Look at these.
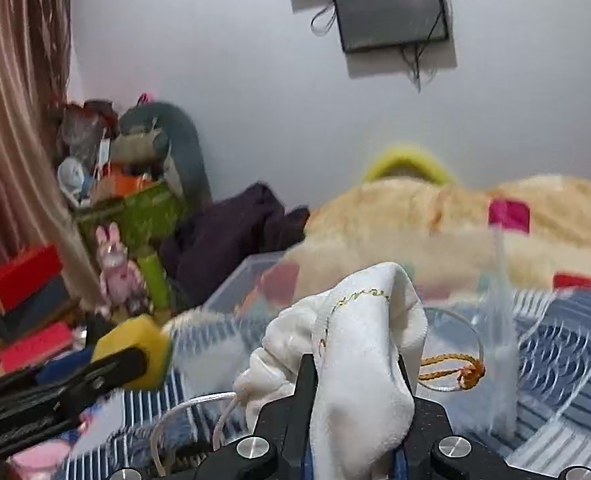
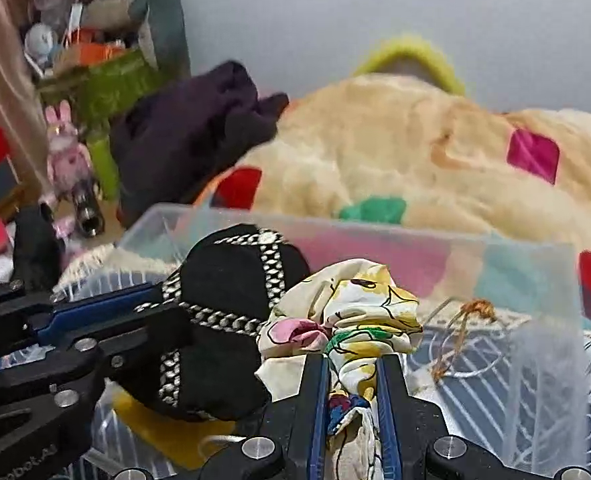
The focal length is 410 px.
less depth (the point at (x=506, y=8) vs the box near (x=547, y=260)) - The box near (x=547, y=260).
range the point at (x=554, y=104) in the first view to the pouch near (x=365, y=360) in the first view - 1.60 m.
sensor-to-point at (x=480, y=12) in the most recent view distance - 1.11 m.
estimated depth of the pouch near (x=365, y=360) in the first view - 0.09 m.
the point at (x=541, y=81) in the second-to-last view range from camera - 1.25 m.
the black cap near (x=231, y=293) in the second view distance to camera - 0.18 m.
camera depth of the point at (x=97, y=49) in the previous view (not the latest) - 1.92 m.
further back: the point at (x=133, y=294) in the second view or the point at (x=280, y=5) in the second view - The point at (x=280, y=5) in the second view.
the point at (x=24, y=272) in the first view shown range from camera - 1.04 m.
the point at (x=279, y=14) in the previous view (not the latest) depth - 1.54 m.
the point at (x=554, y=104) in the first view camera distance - 1.27 m.
